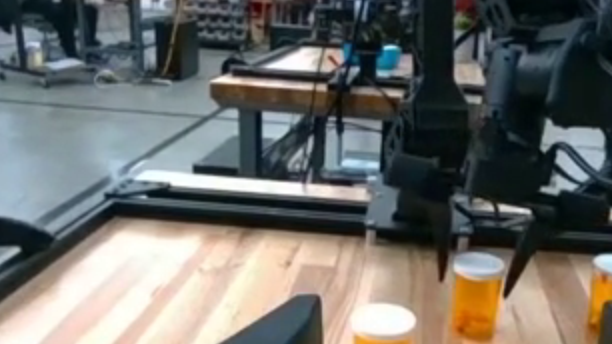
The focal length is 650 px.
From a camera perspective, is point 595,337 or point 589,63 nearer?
point 589,63

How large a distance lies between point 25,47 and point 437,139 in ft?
16.471

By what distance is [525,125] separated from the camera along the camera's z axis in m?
0.495

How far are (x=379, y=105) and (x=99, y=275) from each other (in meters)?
0.991

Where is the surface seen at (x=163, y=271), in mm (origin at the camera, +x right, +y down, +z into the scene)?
(-139, 100, 673)

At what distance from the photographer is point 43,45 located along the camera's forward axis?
518.6cm

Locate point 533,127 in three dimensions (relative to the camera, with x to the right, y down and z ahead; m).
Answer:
(0.179, -0.036, 0.494)

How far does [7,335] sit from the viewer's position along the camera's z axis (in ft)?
1.821

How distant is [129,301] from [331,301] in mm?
182

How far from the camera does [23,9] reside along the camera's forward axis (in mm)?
5073

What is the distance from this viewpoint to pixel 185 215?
0.811 meters

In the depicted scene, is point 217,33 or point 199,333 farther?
point 217,33

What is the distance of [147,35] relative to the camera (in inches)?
203.10

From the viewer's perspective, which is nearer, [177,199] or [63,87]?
[177,199]

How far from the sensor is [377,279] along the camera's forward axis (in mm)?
656

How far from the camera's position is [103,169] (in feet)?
12.338

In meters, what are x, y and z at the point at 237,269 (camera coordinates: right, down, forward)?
(-0.068, 0.100, 0.678)

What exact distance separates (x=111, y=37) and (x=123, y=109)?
0.605 meters

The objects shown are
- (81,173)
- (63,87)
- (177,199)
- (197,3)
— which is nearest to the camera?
(177,199)

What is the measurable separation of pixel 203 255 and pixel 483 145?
344 mm

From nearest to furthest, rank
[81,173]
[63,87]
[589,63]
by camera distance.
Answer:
[589,63]
[81,173]
[63,87]

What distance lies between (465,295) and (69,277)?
38.2 cm

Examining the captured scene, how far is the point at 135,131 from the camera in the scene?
4571 millimetres
